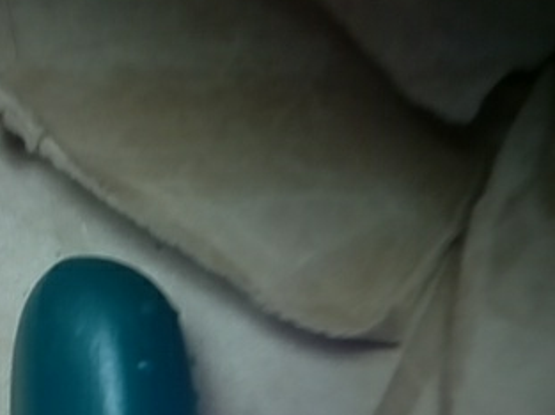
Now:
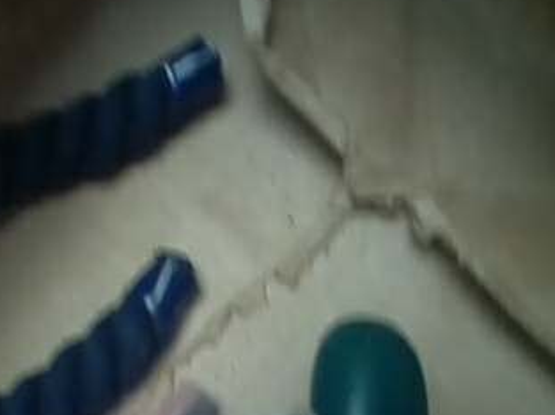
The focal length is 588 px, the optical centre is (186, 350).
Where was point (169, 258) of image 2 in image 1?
out of view
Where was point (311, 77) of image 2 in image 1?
out of view
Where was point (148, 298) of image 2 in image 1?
out of view
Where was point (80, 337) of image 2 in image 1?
out of view
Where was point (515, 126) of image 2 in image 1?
out of view
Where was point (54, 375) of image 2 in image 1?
out of view
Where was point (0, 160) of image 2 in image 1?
out of view
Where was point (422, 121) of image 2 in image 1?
out of view
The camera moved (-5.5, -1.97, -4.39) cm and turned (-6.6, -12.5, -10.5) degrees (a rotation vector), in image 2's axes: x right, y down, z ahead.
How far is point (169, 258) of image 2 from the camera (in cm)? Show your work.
In image 1: out of view, so can't triangulate
Depth ≈ 13.2 cm
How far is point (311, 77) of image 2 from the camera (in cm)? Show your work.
In image 1: out of view, so can't triangulate
Depth ≈ 12.8 cm
